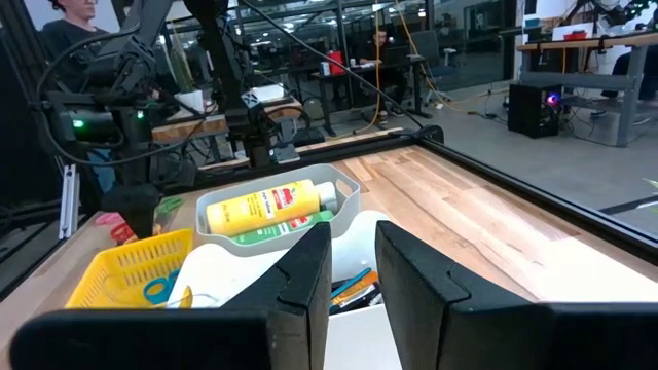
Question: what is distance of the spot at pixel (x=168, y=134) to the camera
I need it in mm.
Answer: 1624

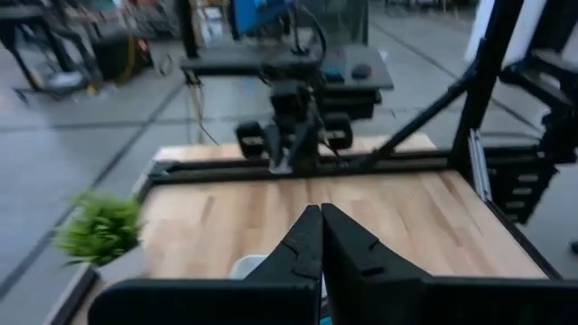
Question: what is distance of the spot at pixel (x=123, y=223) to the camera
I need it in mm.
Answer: 418

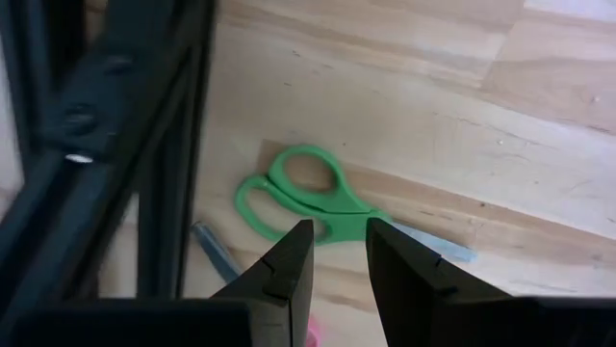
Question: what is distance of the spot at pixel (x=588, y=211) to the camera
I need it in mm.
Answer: 153

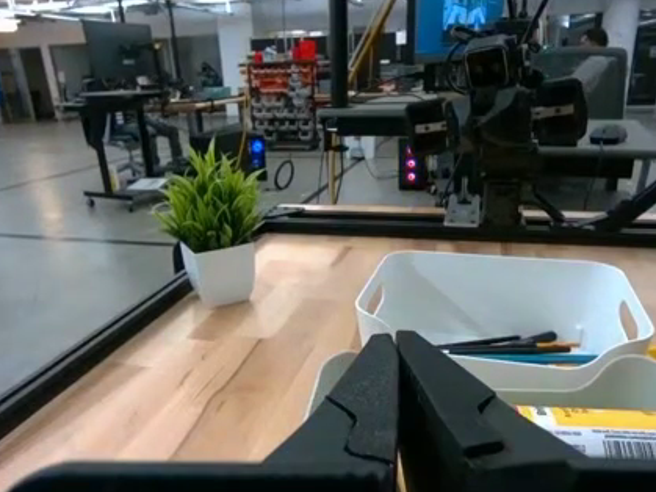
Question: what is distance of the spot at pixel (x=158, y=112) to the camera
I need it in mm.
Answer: 4261

